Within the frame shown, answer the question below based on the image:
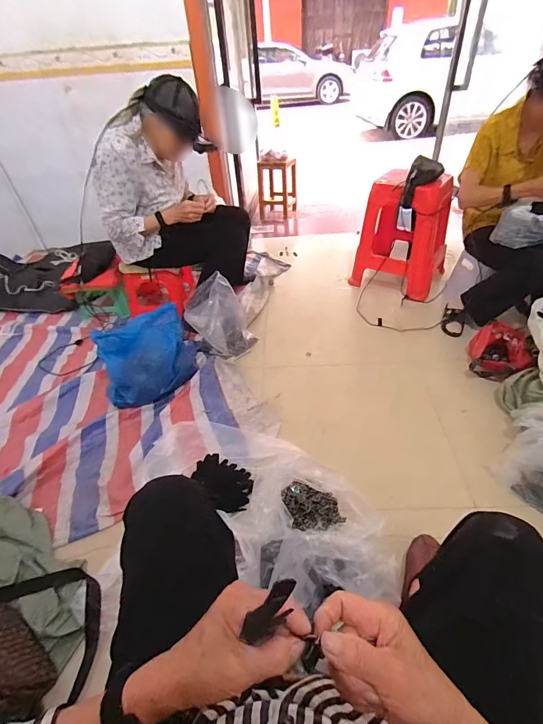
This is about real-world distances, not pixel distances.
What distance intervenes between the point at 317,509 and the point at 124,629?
59.1 cm

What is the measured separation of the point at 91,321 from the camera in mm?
1896

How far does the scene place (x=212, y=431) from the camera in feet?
3.95

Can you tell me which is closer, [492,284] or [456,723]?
[456,723]

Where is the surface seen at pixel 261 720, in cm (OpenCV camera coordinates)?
(-0.9, 36.1, 35.3)

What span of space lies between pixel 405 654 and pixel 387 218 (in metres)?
1.98

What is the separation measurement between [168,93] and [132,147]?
0.22 metres

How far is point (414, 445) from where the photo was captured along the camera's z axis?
1.16 meters

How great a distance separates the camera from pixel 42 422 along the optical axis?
1.37 m

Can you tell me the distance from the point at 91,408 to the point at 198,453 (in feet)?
1.66

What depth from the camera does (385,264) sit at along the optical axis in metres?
1.87

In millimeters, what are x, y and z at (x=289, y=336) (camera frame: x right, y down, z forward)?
(86, -117, 1668)

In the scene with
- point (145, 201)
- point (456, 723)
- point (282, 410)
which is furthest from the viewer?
point (145, 201)

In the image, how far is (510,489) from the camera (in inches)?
38.75

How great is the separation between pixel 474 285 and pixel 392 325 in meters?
0.38

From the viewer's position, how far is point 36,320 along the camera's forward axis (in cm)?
209.1

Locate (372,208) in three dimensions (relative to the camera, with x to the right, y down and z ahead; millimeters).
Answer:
(493, -742, 1733)

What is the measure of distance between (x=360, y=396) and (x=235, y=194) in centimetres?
197.1

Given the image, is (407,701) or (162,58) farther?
(162,58)

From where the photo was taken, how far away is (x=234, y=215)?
1669mm

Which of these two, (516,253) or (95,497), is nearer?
(95,497)

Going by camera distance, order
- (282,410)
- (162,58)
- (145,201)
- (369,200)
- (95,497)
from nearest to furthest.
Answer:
(95,497) < (282,410) < (145,201) < (369,200) < (162,58)

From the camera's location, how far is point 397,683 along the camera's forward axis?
24.7 cm
